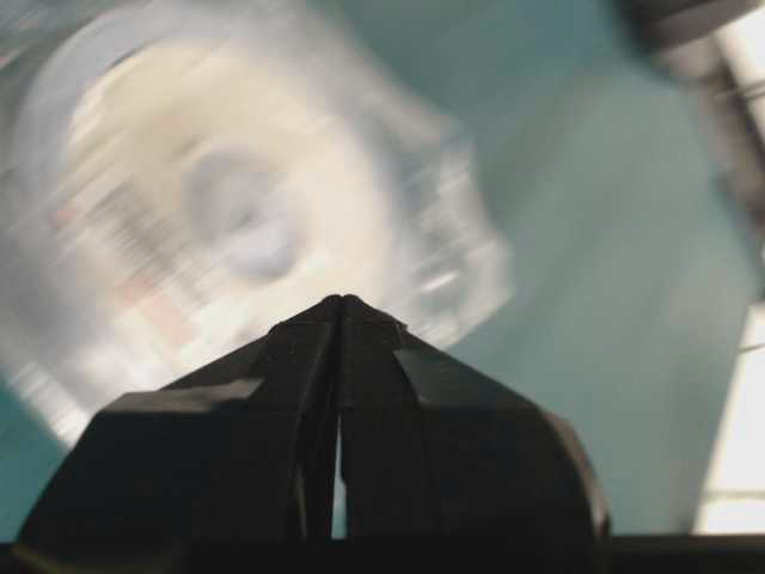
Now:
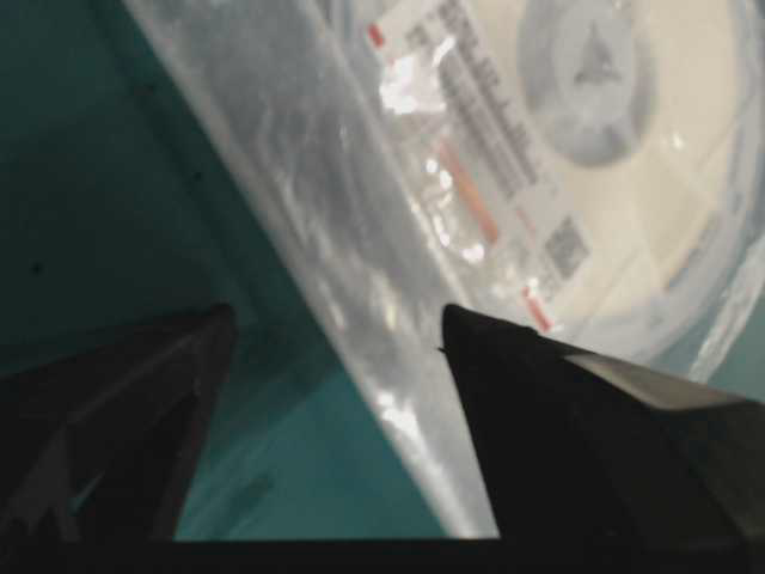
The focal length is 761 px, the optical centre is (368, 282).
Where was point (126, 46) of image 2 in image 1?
out of view
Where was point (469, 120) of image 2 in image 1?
[156, 259]
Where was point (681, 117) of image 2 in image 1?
[337, 237]
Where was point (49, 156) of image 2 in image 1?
out of view
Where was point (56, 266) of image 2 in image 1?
out of view
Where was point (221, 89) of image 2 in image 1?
out of view
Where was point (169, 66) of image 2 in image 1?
out of view
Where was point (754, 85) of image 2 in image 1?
[398, 206]
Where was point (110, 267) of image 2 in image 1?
out of view
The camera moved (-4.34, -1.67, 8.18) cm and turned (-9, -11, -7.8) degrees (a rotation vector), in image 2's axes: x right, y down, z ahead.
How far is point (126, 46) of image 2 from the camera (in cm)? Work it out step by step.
Same point in image 1: out of view, so can't triangulate
Depth ≈ 14.7 cm
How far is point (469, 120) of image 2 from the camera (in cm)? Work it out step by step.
Same point in image 1: (156, 259)
Lens distortion: small
Corrected for the turn = (156, 259) rotated by (9, 11, 7.8) degrees = (318, 122)
Disparity in x = 318 - 469 = -151 px
Pixels from centre = 318 - 368 = -50 px
Depth = (focal length · move right - pixels from centre · move ahead) / disparity = (761 · (-4.34) - (-50) · 8.18) / (-151) = (-3302.74 - (-409)) / (-151) = -2893.74 / (-151) = 19.2 cm
